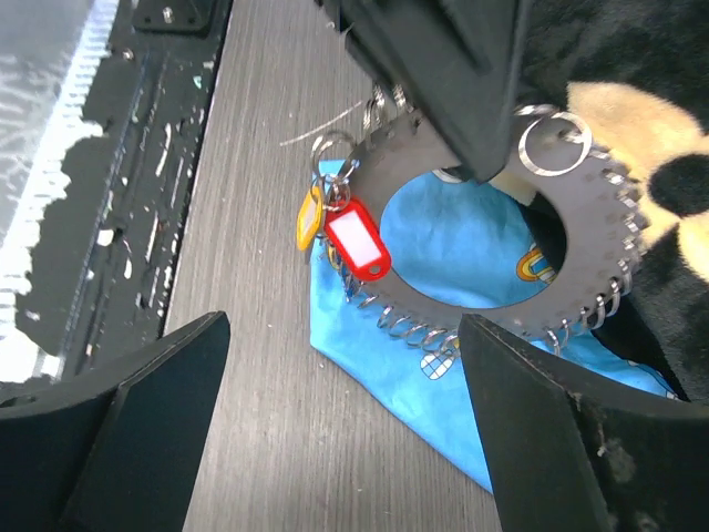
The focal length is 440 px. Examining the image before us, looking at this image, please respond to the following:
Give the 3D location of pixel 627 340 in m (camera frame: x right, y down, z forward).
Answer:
(0.149, 0.037, 0.230)

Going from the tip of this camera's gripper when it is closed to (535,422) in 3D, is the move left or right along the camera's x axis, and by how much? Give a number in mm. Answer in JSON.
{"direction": "right", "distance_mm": 41}

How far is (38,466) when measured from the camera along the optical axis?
0.060m

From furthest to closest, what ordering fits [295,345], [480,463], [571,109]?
[295,345], [480,463], [571,109]

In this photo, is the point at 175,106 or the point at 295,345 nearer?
the point at 295,345

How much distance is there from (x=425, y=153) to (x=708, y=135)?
0.115m

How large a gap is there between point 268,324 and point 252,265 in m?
0.045

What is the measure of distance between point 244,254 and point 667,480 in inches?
11.13

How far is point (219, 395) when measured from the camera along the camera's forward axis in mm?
274

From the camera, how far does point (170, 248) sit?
31.4 cm

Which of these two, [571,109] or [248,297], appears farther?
[248,297]

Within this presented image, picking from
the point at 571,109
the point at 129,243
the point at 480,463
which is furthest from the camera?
the point at 129,243

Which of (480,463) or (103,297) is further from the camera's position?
(103,297)

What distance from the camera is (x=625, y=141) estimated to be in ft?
0.668

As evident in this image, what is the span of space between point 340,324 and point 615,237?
154mm

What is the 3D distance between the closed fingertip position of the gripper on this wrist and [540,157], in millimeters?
104

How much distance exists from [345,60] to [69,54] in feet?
0.810

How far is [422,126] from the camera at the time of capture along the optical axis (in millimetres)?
173

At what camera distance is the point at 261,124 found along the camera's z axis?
1.167 feet

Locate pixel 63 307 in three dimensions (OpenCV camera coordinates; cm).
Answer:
(-19.5, 2.5, 29.5)

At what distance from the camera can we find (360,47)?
174 mm

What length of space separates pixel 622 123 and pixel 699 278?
0.078m

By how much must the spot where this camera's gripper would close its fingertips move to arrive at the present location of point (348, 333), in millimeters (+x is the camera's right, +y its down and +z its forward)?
(2, 20, 118)

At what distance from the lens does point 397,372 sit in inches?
10.22

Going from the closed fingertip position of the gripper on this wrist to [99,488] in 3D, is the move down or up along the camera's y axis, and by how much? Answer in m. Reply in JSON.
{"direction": "down", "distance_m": 0.020}

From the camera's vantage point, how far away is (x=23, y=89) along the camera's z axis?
369 millimetres

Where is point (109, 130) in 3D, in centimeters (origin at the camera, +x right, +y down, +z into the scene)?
(-19.5, -11.5, 35.2)
